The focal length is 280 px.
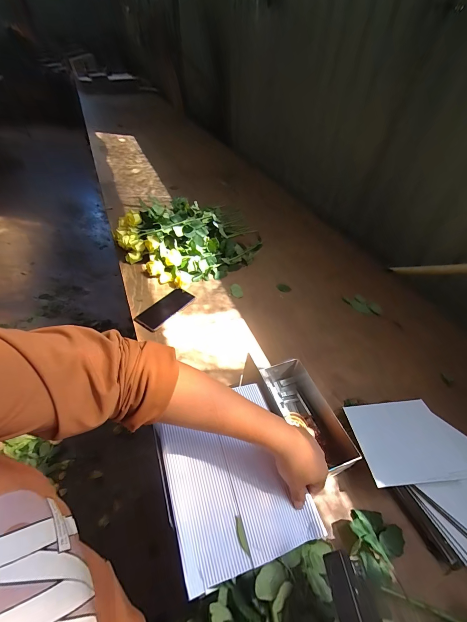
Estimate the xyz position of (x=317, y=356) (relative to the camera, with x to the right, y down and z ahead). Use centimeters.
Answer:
(20.9, 11.3, 69.3)

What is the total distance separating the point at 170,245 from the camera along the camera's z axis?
3.059ft

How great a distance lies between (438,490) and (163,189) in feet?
4.917

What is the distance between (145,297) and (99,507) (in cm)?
92.3

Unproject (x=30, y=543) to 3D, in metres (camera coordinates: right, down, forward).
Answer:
(-0.138, 0.157, 0.190)

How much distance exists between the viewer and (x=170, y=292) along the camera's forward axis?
840 millimetres

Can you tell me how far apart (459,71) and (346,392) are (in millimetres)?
983

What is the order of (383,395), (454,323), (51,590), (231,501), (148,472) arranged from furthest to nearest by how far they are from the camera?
(148,472) → (454,323) → (383,395) → (231,501) → (51,590)

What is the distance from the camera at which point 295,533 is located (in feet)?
1.128

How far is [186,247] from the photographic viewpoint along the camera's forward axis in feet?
3.206

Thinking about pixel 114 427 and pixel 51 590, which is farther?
pixel 114 427

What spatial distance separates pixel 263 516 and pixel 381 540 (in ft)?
0.781

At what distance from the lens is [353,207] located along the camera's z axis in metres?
1.202

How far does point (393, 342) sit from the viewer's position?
75.9 cm

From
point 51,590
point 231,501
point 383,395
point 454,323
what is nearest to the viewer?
point 51,590

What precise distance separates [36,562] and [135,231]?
91.3cm

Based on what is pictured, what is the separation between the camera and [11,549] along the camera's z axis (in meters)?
0.181

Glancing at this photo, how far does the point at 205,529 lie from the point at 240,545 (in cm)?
4.4

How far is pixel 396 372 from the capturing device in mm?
699

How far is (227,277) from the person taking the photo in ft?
2.999

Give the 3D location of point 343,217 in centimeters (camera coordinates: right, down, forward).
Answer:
(47.7, -40.5, 121.4)

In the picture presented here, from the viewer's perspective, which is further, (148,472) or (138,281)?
(148,472)

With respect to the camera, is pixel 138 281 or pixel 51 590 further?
pixel 138 281
